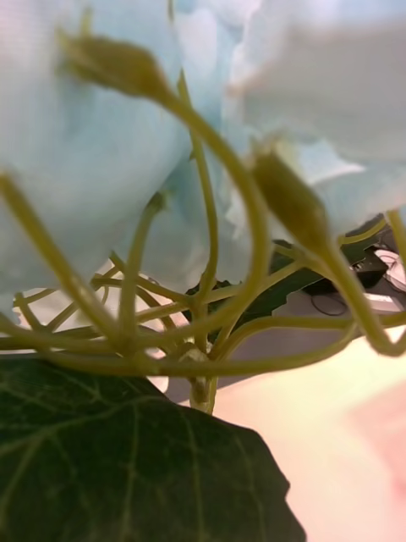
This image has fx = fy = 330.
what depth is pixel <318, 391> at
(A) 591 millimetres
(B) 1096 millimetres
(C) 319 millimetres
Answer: (A)
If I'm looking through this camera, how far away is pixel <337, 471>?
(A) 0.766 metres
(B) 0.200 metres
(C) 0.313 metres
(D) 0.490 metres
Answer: (D)
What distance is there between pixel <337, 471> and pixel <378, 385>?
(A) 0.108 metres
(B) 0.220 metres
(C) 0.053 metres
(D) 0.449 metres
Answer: (B)
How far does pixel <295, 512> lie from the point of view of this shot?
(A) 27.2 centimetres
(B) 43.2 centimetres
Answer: (B)
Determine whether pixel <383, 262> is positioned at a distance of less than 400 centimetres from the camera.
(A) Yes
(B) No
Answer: (A)
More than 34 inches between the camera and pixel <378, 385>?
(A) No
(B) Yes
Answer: (A)
